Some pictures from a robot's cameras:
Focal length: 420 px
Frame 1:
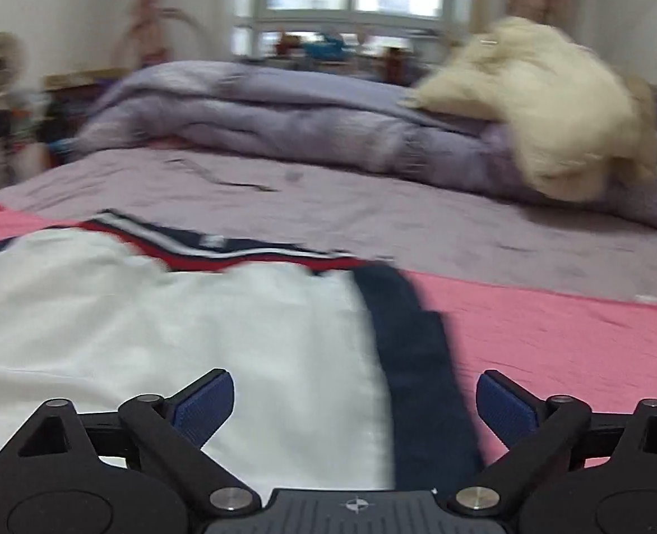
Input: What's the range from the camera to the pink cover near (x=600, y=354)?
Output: It's 32.5 centimetres away.
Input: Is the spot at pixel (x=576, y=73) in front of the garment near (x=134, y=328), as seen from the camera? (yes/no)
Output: no
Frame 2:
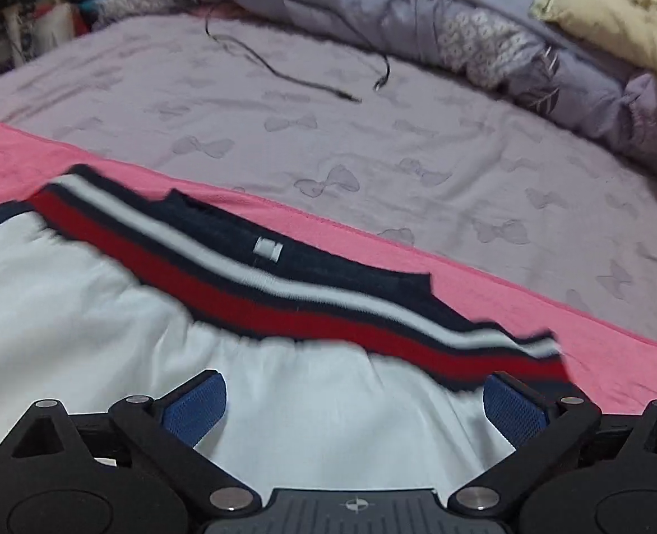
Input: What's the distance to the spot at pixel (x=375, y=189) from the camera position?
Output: I'd say 35.5 centimetres.
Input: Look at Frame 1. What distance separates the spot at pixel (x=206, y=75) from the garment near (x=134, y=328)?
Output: 86.4 centimetres
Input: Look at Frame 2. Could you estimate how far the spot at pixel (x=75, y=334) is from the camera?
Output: I'd estimate 14.5 centimetres.
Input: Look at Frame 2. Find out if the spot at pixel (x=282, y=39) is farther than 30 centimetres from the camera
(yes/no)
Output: yes
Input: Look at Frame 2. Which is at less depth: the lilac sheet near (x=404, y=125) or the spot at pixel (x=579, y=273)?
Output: I'd say the spot at pixel (x=579, y=273).
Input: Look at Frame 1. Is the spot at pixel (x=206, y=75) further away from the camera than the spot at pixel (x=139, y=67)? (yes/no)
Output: no
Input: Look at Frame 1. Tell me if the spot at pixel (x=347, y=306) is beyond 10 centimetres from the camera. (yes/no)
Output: yes
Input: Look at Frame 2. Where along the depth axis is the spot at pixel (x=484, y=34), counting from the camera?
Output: It's roughly 54.4 centimetres from the lens.
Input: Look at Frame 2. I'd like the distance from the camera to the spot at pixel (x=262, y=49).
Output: Maybe 59.5 centimetres.
